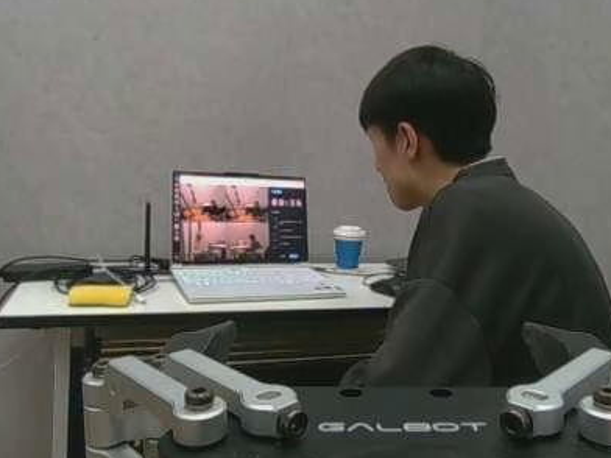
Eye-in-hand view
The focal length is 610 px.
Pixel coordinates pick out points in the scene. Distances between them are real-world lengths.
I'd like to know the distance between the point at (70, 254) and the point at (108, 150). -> 0.9 ft.
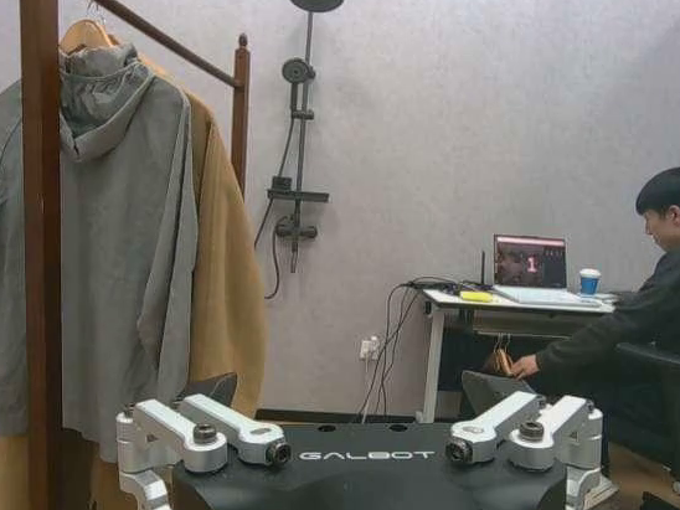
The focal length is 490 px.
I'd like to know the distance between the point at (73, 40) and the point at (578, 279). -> 7.6 ft.
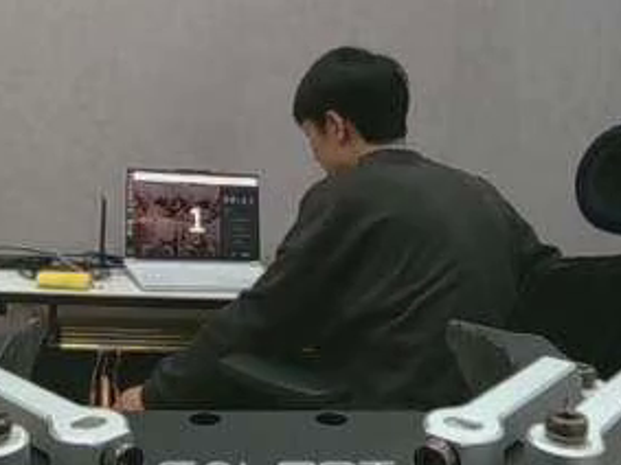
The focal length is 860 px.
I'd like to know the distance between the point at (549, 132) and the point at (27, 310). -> 4.2 ft.
